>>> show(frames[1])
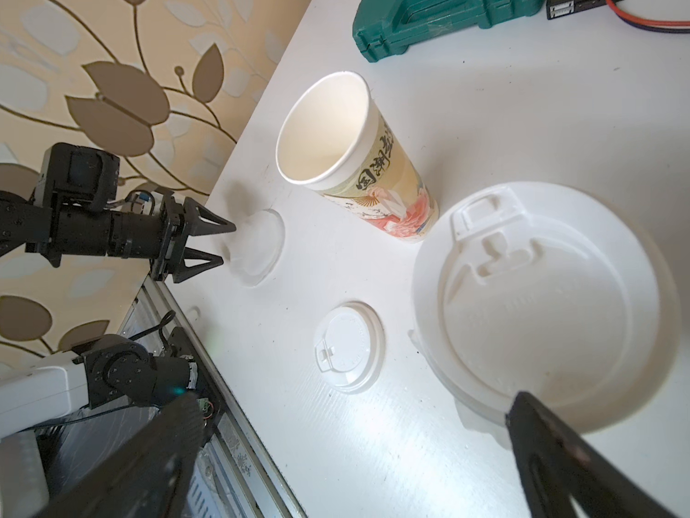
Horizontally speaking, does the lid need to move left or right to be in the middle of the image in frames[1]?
left

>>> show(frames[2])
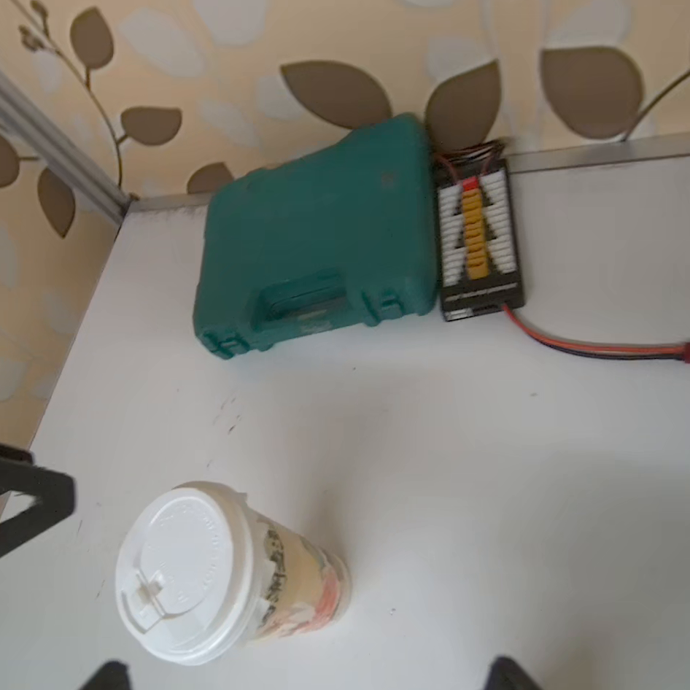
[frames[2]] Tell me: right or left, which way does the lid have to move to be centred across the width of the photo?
right

